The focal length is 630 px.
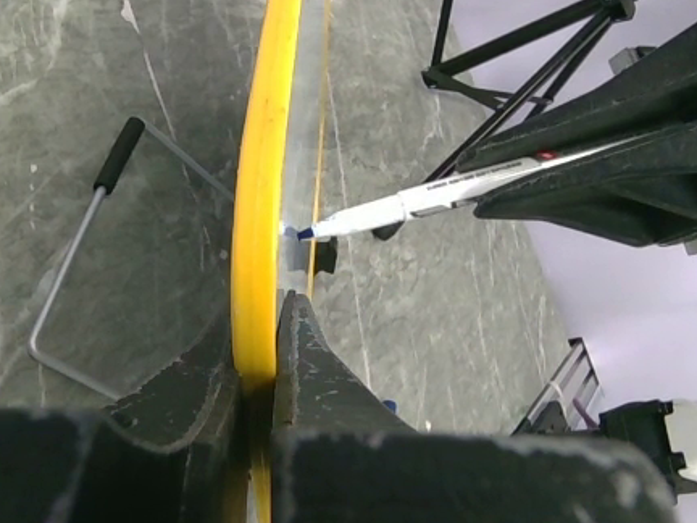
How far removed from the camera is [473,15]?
35.48 inches

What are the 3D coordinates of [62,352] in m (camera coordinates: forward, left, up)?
(0.285, 0.133, -0.042)

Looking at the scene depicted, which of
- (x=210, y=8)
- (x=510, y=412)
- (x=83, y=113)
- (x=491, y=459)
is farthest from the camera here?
(x=510, y=412)

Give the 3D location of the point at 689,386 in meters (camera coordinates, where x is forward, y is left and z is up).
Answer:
(0.882, -0.452, -0.165)

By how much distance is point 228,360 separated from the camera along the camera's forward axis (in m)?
0.100

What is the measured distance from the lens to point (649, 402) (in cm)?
60.2

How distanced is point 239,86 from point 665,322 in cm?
68.9

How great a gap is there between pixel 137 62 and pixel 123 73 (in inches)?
0.66

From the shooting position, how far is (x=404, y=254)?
579 millimetres

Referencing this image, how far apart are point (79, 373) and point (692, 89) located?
0.267m

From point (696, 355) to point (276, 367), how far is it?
2.974ft

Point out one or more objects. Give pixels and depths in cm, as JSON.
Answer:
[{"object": "marker", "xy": [460, 184], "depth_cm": 19.9}]

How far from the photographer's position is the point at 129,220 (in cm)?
33.6

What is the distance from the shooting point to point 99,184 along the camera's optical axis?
0.322m

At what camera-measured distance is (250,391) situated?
0.088 m

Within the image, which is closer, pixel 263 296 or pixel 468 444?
pixel 468 444

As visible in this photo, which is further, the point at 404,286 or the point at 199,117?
the point at 404,286

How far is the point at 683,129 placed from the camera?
0.185 m
